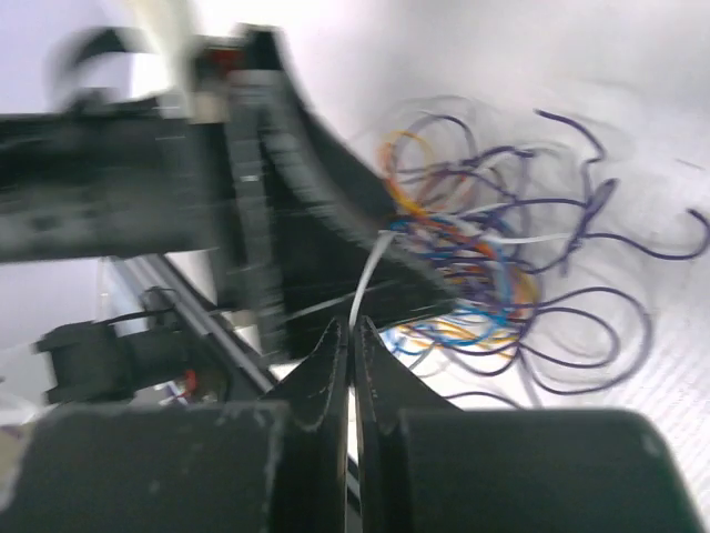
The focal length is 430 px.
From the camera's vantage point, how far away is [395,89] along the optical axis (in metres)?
0.267

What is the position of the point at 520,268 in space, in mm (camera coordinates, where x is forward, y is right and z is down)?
(224, 85, -2)

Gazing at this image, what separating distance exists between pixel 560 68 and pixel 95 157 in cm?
20.0

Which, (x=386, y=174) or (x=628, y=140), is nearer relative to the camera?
(x=628, y=140)

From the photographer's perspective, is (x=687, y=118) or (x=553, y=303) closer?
(x=687, y=118)

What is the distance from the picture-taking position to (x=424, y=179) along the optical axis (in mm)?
261

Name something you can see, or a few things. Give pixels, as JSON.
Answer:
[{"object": "cables", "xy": [363, 282]}]

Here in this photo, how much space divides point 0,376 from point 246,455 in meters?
0.452

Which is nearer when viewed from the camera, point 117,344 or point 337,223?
point 337,223

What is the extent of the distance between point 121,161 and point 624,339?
0.711 ft

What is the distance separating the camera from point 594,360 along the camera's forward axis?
0.673 ft

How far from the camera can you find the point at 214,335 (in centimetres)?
46.3

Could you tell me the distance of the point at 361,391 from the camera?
84 mm

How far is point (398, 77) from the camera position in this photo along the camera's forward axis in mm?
265

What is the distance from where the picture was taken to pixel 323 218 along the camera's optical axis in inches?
5.63

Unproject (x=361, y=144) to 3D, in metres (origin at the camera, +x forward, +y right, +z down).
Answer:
(0.292, 0.003, -0.086)

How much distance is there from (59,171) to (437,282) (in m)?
0.138

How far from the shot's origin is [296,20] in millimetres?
322
